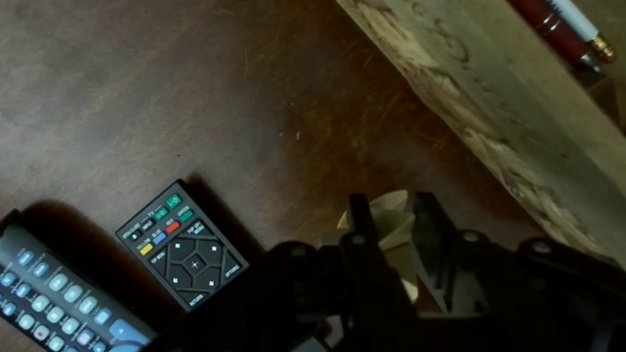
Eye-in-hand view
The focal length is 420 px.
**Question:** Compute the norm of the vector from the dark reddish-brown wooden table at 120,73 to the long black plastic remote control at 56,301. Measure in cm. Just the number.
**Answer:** 12.4

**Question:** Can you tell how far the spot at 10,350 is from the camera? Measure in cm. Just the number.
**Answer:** 25.3

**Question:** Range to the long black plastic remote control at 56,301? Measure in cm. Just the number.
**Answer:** 21.9

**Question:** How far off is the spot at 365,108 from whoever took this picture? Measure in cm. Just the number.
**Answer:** 22.9

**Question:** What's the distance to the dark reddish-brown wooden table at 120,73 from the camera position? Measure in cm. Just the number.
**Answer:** 22.8

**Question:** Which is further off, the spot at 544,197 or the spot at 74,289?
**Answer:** spot at 74,289

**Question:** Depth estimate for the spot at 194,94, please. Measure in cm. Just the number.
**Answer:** 22.9

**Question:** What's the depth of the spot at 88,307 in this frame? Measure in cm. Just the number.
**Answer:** 21.8

